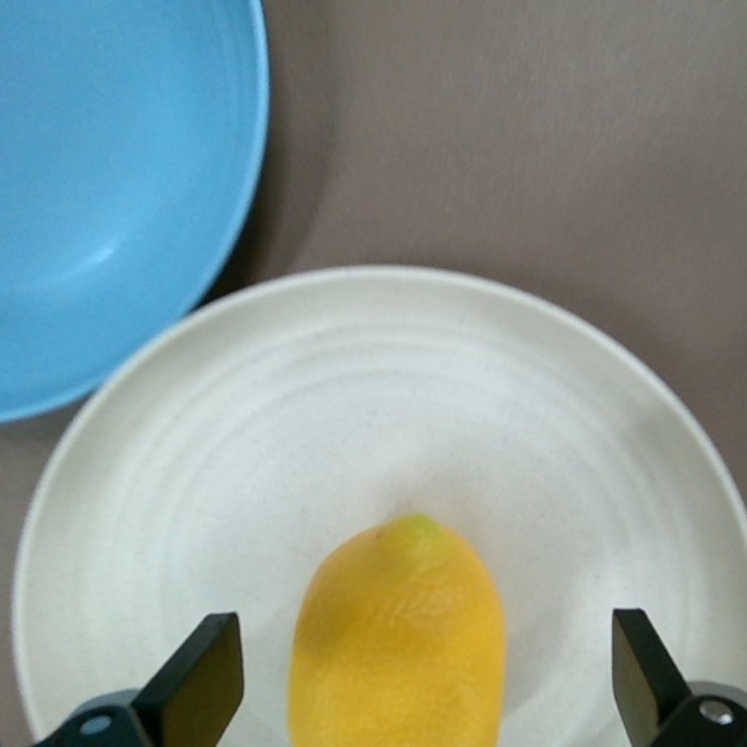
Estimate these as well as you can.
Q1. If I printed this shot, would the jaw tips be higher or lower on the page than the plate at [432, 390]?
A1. In the shot, the jaw tips appear lower than the plate at [432, 390].

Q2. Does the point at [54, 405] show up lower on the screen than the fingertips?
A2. No.

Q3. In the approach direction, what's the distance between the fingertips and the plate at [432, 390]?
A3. Looks like 4.1 centimetres.

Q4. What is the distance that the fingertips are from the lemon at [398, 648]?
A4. My estimate: 1.0 centimetres.

